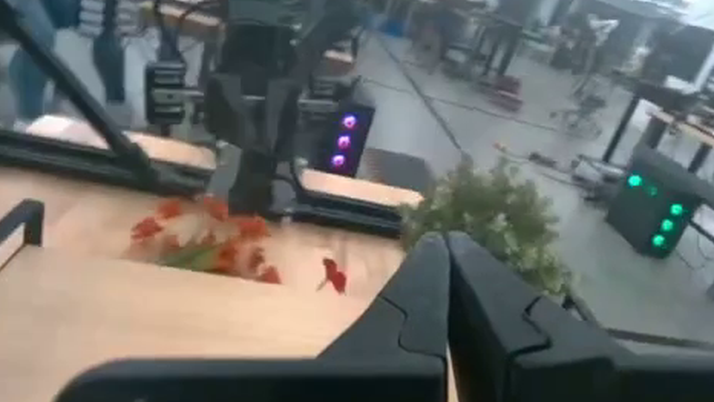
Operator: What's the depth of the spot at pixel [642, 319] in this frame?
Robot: It's roughly 247.0cm from the lens.
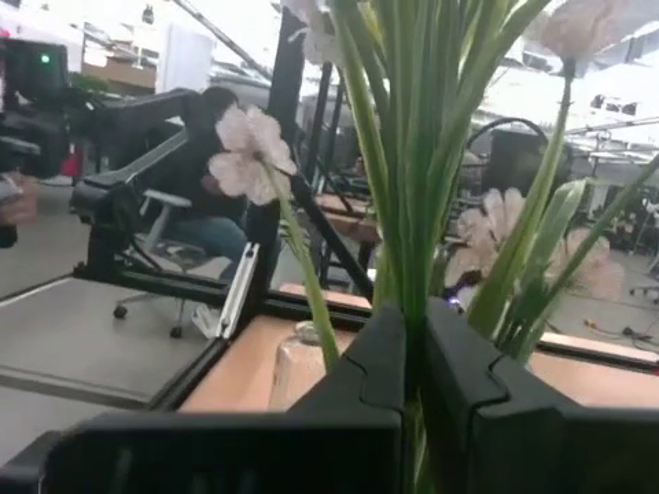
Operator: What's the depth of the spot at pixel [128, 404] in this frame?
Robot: It's roughly 174.5cm from the lens.
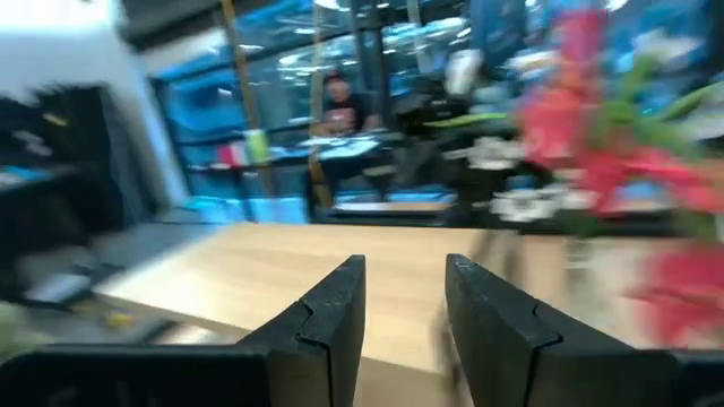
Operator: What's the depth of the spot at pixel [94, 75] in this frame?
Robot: It's roughly 354.3cm from the lens.
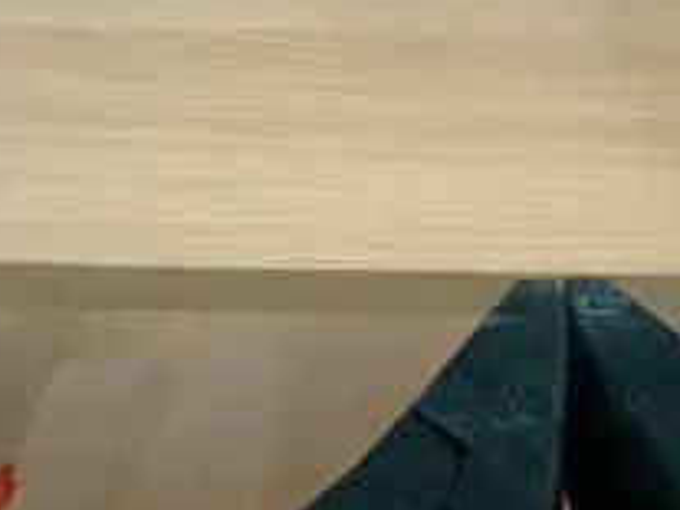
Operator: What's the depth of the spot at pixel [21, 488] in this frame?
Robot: It's roughly 38.0cm from the lens.
